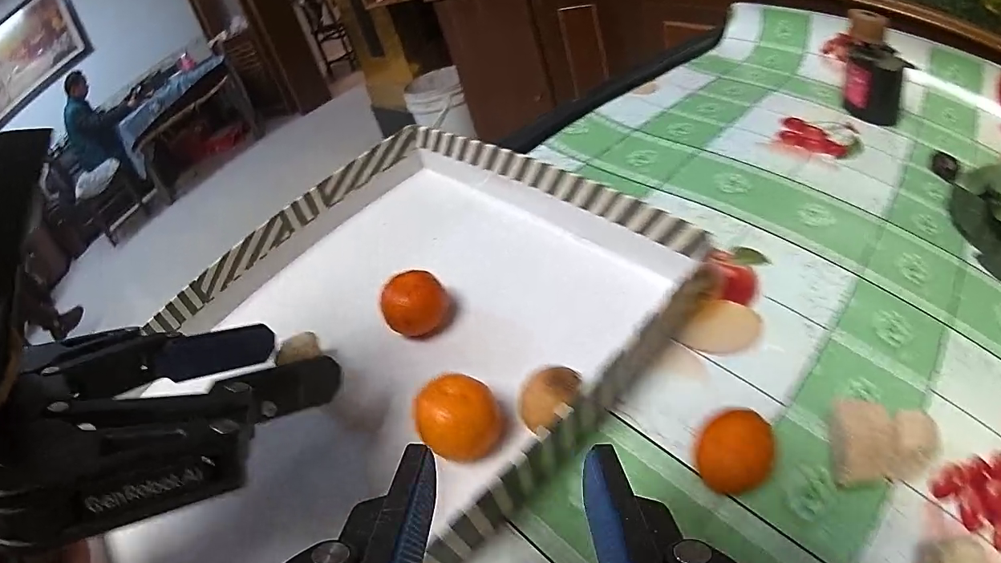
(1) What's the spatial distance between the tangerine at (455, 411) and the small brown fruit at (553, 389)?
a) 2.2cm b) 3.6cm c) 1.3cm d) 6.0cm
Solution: b) 3.6cm
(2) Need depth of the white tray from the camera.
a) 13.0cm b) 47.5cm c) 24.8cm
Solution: c) 24.8cm
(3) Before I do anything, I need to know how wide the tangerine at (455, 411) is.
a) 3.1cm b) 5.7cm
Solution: a) 3.1cm
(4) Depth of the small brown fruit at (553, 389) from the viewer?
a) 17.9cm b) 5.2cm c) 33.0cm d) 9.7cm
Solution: a) 17.9cm
